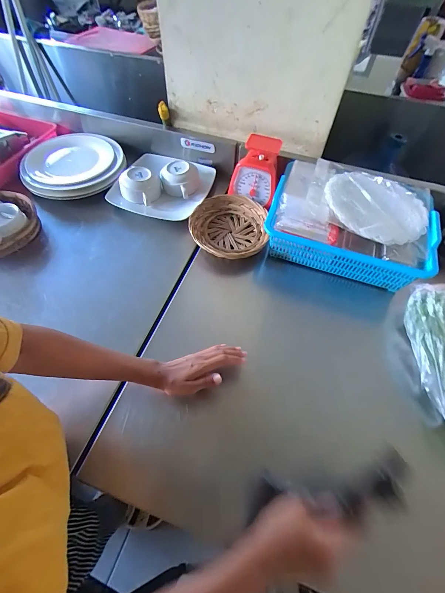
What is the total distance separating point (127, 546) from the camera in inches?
38.99

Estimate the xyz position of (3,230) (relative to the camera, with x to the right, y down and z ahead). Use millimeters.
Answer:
(-492, -148, 639)

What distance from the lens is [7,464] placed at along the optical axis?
0.234 meters

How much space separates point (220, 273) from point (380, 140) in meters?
0.793

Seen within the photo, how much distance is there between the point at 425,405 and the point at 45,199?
98.7 cm

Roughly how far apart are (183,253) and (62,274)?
0.896ft

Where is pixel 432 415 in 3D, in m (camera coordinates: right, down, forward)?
(0.364, 0.207, 0.493)

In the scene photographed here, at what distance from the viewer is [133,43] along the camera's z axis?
1.421 m

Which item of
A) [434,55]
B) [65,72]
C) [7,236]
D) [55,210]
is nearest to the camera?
[7,236]

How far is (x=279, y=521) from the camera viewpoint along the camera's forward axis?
30.4cm

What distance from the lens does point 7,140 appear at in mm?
858

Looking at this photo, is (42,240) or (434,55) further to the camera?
(434,55)

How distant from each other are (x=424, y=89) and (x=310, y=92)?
597mm

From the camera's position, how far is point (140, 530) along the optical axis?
1016 millimetres

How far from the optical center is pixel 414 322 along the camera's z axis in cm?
52.6

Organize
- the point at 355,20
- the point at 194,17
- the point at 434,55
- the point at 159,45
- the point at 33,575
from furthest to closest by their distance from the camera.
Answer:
the point at 159,45 → the point at 434,55 → the point at 194,17 → the point at 355,20 → the point at 33,575

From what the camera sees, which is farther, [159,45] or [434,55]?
[159,45]

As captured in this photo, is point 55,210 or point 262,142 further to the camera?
point 55,210

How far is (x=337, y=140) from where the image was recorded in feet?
3.244

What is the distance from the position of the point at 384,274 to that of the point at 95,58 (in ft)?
5.037

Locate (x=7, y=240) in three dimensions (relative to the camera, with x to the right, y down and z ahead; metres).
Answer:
(-0.477, -0.125, 0.633)

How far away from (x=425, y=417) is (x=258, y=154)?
0.650 metres

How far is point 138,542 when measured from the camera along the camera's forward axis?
1.000 meters
